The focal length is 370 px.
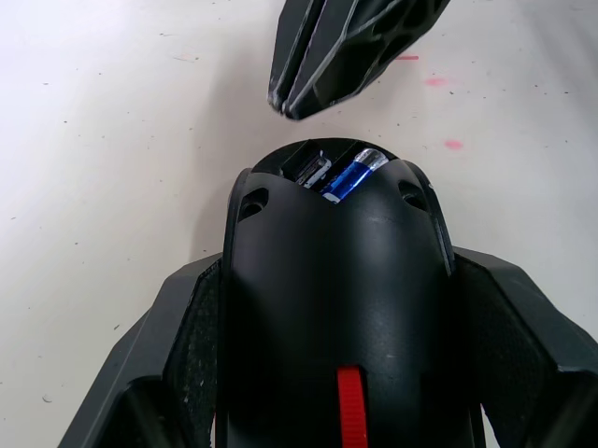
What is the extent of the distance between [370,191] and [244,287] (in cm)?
3.9

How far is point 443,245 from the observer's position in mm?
91

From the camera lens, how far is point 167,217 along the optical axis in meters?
0.120

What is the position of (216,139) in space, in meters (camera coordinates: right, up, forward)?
(-0.031, 0.033, 0.136)

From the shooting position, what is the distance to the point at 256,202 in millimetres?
98

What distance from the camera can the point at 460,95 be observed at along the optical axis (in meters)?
0.139

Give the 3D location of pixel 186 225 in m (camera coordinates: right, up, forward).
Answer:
(-0.036, 0.001, 0.118)

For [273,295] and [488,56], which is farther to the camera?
[488,56]

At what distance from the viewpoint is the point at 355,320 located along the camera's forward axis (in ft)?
0.251

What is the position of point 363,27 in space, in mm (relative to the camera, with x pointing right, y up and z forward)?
(13, 40, 72)

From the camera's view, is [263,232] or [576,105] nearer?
[263,232]

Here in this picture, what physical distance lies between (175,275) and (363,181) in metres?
0.051

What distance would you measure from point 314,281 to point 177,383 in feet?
0.114

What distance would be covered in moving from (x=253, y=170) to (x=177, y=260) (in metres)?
0.036

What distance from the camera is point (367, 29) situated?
0.073 meters

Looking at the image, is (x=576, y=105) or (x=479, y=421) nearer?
(x=479, y=421)

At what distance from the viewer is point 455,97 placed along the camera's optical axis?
0.139m

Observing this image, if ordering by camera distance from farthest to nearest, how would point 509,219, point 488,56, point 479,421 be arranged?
point 488,56 > point 509,219 > point 479,421

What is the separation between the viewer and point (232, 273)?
0.287 ft

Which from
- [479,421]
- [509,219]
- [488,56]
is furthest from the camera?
[488,56]

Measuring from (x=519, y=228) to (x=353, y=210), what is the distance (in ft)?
0.184

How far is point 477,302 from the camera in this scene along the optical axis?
76mm

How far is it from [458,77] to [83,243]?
5.93 inches
